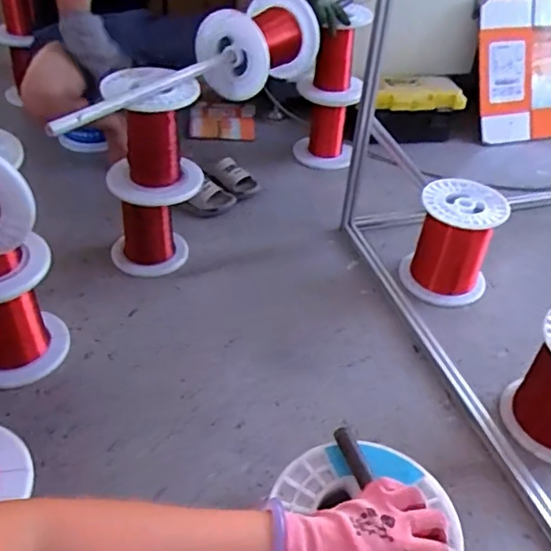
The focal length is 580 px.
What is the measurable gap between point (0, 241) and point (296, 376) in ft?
1.997

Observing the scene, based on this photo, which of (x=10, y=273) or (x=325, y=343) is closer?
(x=10, y=273)

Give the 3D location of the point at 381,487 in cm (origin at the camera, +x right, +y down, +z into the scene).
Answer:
(9.2, 18.4, 50.6)

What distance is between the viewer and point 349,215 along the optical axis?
164.6 centimetres

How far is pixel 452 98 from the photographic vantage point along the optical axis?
1877 mm

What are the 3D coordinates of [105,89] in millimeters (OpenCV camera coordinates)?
(-367, -401, 1255)

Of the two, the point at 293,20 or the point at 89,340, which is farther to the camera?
the point at 293,20

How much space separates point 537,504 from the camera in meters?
1.004

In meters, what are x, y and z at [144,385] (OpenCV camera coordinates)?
(-0.261, 0.220, 1.165)

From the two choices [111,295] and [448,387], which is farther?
[111,295]

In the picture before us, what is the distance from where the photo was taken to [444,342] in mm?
1310

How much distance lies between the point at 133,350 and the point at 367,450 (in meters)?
0.770

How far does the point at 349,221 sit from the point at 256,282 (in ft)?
1.142

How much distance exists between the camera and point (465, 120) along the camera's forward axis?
2.000 metres

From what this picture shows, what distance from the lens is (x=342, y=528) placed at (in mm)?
467

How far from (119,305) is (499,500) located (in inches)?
34.56

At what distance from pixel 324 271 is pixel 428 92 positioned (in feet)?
2.718

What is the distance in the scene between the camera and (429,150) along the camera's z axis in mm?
2074

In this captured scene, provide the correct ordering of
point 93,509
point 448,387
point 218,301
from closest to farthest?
1. point 93,509
2. point 448,387
3. point 218,301

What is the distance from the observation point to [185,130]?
2064mm

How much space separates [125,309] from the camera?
1335mm

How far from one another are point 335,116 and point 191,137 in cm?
54.0

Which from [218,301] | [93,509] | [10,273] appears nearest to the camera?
[93,509]
